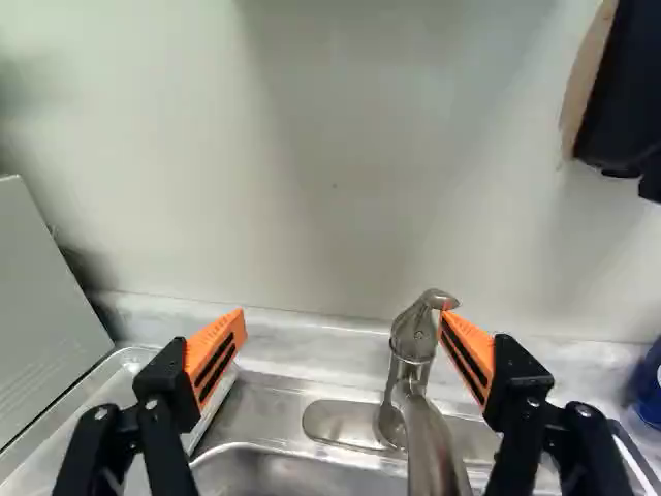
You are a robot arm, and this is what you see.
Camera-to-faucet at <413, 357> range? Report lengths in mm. It's about 246mm away.
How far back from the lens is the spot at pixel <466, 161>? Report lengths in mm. Maybe 270mm.
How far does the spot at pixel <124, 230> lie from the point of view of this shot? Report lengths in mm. About 385mm.
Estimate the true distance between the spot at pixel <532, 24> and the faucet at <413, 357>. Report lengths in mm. It's about 324mm.
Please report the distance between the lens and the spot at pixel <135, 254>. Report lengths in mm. 404mm from the camera.
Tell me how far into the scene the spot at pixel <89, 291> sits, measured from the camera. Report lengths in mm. Roughly 461mm.
